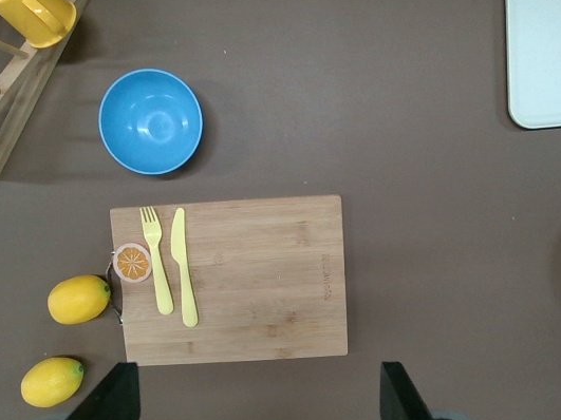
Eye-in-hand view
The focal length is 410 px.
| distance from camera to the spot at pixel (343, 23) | 57 cm. |
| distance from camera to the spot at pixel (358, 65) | 57 cm. |
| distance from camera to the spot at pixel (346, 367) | 61 cm. |
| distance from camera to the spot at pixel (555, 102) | 57 cm. |
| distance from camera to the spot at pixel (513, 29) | 56 cm. |
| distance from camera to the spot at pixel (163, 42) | 57 cm. |
